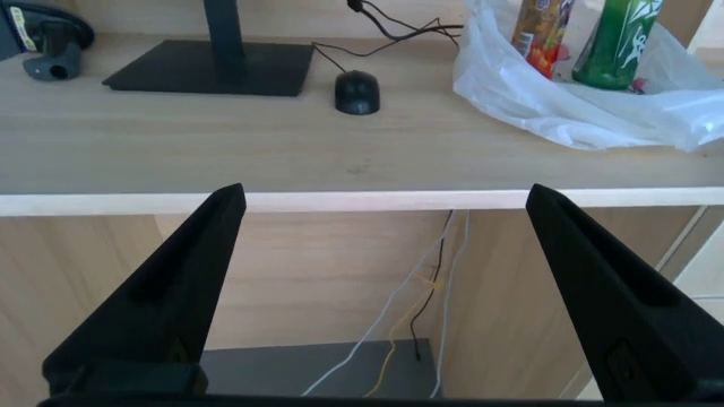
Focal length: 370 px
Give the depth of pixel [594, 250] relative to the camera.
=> Looks like 9.6cm.
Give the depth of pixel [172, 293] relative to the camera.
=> Looks like 8.2cm.
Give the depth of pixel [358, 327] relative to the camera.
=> Looks like 111.7cm.
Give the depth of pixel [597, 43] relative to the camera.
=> Looks like 43.3cm.
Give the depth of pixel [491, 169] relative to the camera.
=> Looks like 30.8cm.
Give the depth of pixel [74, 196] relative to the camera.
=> Looks like 24.1cm.
